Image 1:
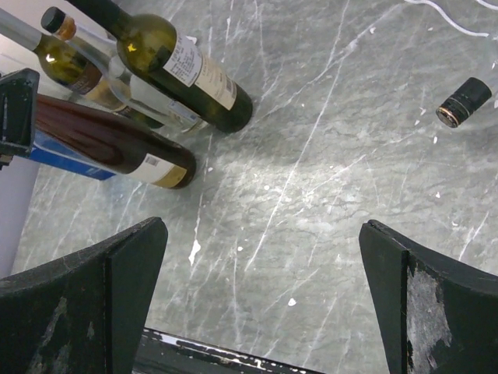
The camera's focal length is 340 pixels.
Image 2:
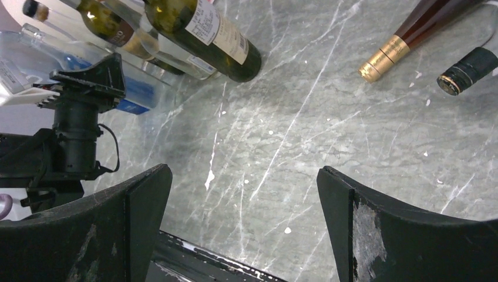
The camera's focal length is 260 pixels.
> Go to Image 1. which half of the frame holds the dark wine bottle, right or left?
left
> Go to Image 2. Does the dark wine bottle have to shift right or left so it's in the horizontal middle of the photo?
left
